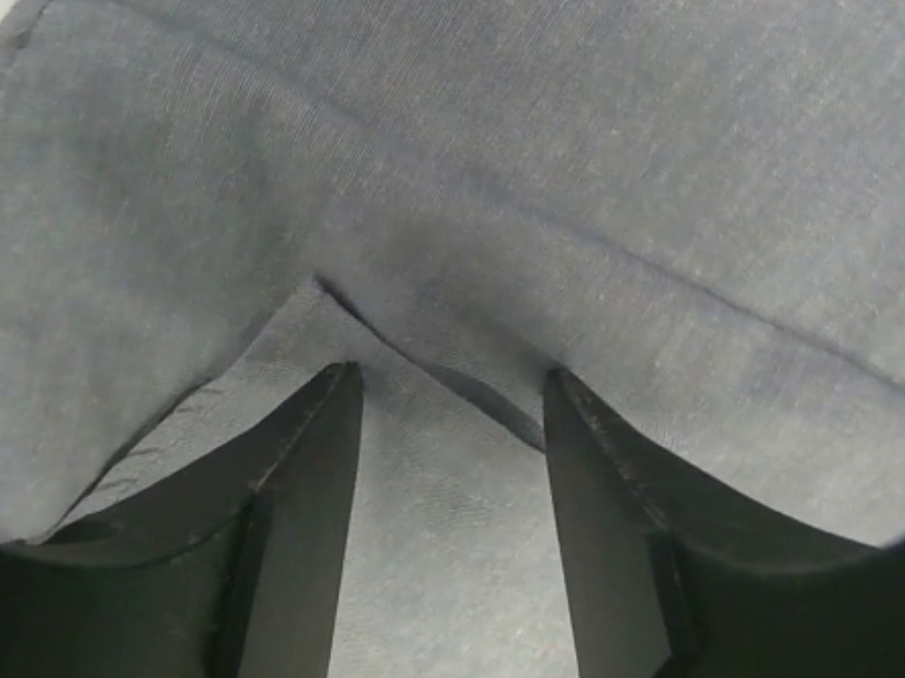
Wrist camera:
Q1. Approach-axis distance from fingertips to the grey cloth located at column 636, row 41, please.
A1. Around 1.1 in.

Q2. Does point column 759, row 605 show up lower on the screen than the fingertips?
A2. Yes.

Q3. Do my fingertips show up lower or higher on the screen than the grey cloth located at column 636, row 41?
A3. Lower.

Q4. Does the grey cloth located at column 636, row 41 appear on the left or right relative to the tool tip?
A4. Right.

